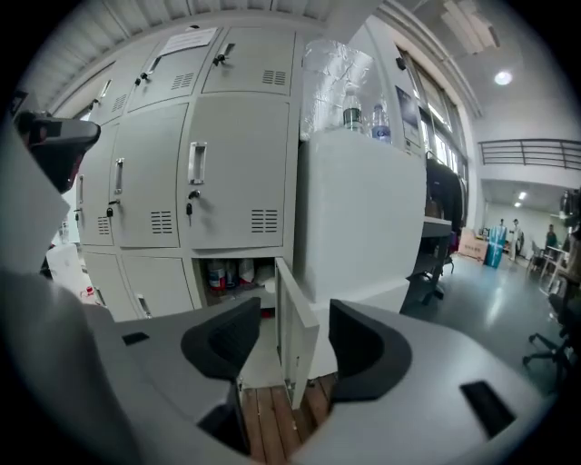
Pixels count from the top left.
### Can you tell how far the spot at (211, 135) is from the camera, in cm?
It's about 27.6 cm away.

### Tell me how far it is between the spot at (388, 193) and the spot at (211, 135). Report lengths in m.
About 0.525 m.

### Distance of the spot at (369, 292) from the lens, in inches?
Looks like 16.1 in.

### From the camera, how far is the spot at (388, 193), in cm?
Close to 36.5 cm.

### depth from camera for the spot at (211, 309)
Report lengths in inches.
Somewhere near 2.6 in.

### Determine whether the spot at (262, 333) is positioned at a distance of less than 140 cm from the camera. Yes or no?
yes

